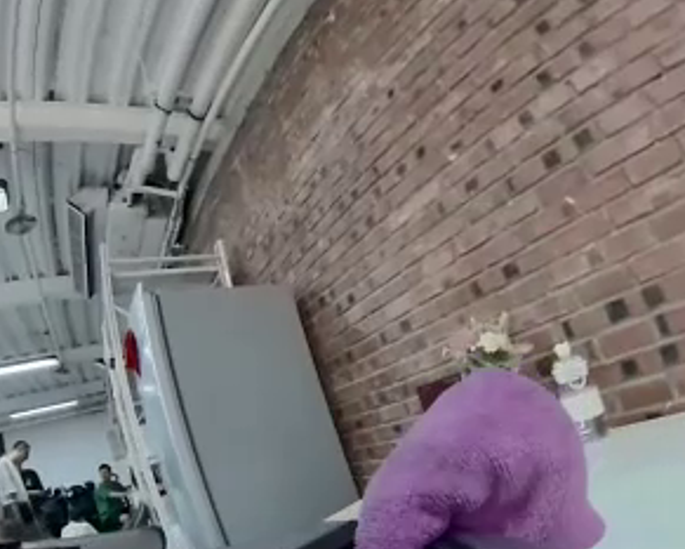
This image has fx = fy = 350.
In this image, the depth of the point at (x=62, y=335) is roughly 11.9ft.
The z-distance from the camera to the point at (x=561, y=144) is 2.2ft.
The point at (x=123, y=213) has a depth from the camera of 7.5ft.
From the lens, the point at (x=330, y=269) is about 4.3ft away.
The segment joining the point at (x=173, y=147) and the point at (x=427, y=88) has a length of 5.3ft.
The camera sees the point at (x=253, y=470) at a depth of 3.2ft.
